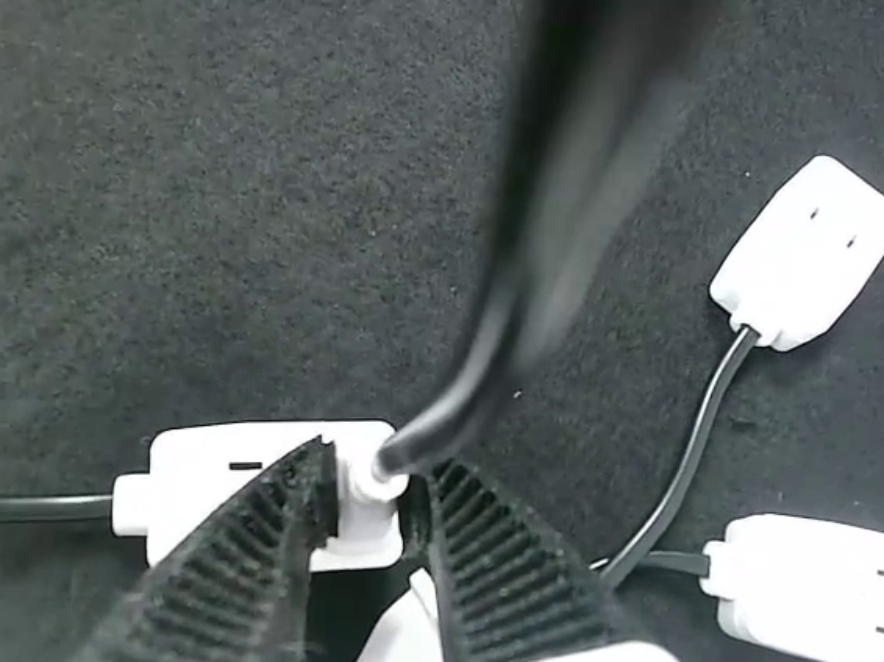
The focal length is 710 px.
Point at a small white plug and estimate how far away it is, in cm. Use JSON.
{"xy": [825, 592], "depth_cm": 14.4}
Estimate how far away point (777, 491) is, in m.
0.171
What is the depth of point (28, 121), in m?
0.177
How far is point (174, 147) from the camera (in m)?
0.180
